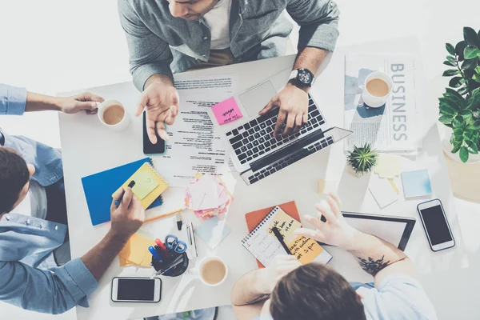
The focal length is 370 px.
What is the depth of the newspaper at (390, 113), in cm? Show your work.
Edge pixels: (381, 53), (381, 151)
Real size ≈ 33.6 cm
Apparent size = 151 − 53 = 98 px
Depth = focal length × real size / apparent size = 370 × 33.6 / 98 = 126.9 cm
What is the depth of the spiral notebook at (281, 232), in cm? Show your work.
Edge pixels: (272, 208), (327, 263)
Real size ≈ 25.3 cm
Apparent size = √((327 − 272)² + (263 − 208)²) = 78 px
Depth = focal length × real size / apparent size = 370 × 25.3 / 78 = 120.0 cm
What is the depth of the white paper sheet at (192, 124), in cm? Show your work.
Edge pixels: (190, 76), (185, 186)
Real size ≈ 38.1 cm
Apparent size = √((190 − 185)² + (186 − 76)²) = 110 px
Depth = focal length × real size / apparent size = 370 × 38.1 / 110 = 128.2 cm
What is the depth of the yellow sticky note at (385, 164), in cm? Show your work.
Edge pixels: (373, 169), (401, 169)
Real size ≈ 9.4 cm
Apparent size = 401 − 373 = 28 px
Depth = focal length × real size / apparent size = 370 × 9.4 / 28 = 124.2 cm
